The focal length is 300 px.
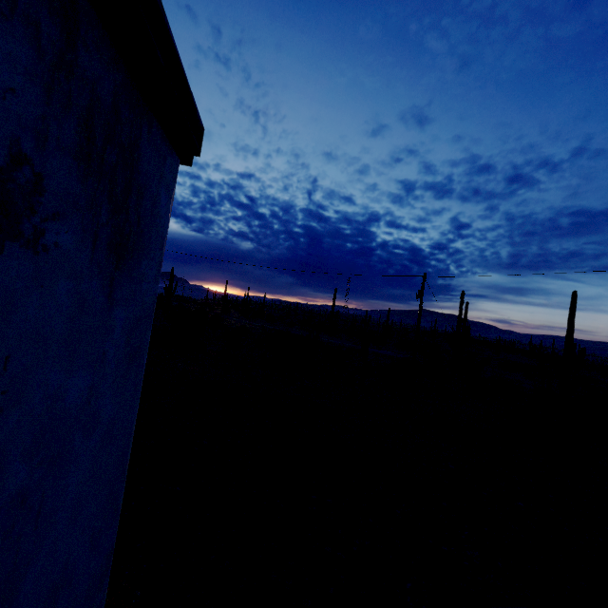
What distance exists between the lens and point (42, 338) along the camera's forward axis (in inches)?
35.3

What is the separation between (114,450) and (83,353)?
690 mm

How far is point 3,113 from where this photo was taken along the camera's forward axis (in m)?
0.67

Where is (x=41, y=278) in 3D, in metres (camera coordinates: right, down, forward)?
(-0.74, -0.07, 0.86)

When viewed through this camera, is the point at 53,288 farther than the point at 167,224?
No

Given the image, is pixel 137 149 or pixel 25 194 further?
pixel 137 149

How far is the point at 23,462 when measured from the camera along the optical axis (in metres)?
0.90

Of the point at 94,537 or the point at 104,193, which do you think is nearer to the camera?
the point at 104,193

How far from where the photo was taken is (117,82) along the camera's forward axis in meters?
1.07

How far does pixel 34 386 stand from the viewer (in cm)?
90

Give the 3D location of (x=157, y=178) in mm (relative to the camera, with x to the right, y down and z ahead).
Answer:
(-735, -630, 1521)

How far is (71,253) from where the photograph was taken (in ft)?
3.18

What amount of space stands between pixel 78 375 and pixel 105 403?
1.00 feet

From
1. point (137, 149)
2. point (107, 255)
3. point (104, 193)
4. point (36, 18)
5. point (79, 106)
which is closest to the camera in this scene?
point (36, 18)

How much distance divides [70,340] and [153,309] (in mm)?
722

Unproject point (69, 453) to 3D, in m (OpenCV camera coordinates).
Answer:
(-0.87, 0.56, 1.13)

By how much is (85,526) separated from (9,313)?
114cm

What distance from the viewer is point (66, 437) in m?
1.09

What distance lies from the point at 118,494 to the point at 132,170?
1659 millimetres

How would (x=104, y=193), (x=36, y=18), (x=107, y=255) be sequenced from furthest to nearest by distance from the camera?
(x=107, y=255) → (x=104, y=193) → (x=36, y=18)

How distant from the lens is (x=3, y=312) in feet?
2.46

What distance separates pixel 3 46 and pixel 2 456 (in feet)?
3.24

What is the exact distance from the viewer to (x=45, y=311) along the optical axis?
891mm
